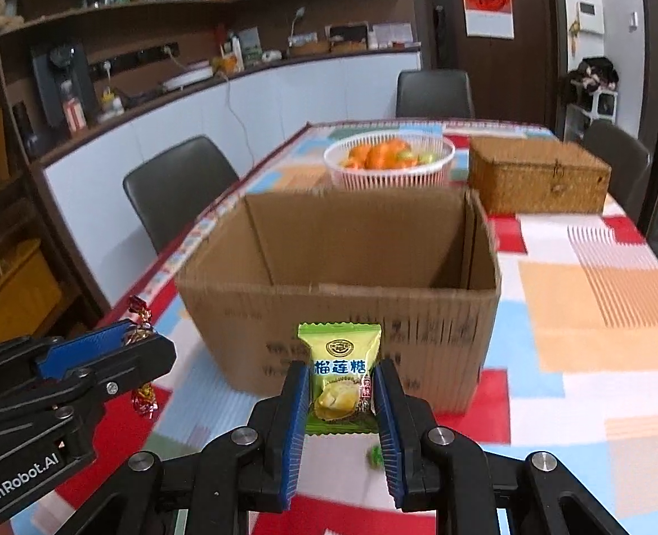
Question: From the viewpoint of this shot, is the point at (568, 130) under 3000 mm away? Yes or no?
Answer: yes

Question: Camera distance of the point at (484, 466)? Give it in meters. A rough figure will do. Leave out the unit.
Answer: 0.06

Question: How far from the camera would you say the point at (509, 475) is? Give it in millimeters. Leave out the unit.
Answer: 61

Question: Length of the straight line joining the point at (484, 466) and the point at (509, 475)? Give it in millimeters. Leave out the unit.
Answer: 9

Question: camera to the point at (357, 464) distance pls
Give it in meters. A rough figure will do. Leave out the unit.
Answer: 0.26

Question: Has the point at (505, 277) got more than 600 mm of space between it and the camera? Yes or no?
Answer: no

